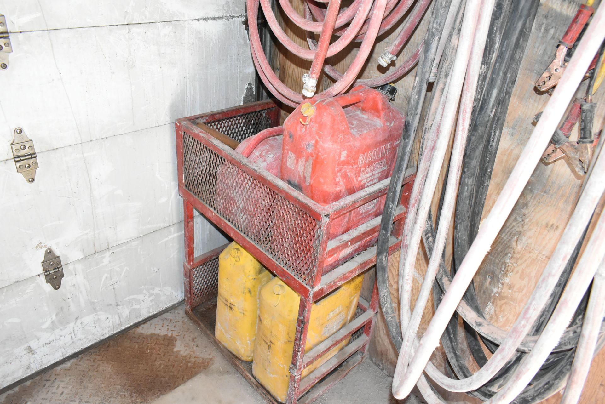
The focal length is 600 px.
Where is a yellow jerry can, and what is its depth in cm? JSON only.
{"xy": [238, 299], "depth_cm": 209.7}
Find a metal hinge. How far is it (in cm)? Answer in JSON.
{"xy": [24, 155], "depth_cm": 178.2}
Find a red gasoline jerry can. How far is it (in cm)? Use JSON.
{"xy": [342, 150], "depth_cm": 164.9}
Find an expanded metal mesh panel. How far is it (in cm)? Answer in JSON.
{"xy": [253, 209], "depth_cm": 184.8}
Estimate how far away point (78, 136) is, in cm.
187.8
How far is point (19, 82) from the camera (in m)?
1.702
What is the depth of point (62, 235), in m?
1.971
